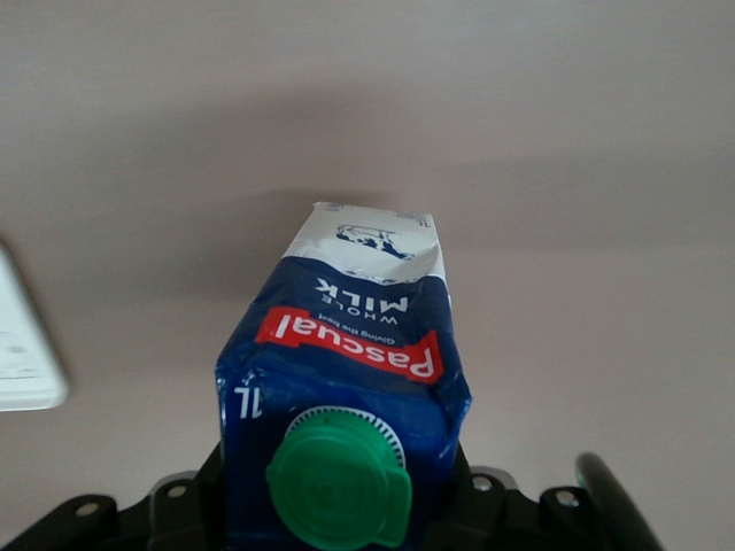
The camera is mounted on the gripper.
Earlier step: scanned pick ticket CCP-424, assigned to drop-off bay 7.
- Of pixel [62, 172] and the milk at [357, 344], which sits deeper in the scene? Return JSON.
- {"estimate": "pixel [62, 172]"}
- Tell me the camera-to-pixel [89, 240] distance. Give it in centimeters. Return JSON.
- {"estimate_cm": 42.5}
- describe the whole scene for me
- A blue, white and red Pascual milk carton with a green cap is in the centre, its label appearing upside down. Black gripper parts with screws show along the bottom edge on both sides of it. The background is a plain greyish-beige surface with soft shadows, and part of a white object with a rounded corner shows at the left edge.
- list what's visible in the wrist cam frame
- milk carton, black gripper parts, white object at left edge
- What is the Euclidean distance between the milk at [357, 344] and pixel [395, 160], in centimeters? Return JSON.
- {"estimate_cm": 28.1}
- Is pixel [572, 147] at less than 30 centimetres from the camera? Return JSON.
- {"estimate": false}
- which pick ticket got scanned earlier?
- CCP-424
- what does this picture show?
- A blue and white Pascual whole milk carton with a green cap sits between black gripper parts in front of a plain pale surface.
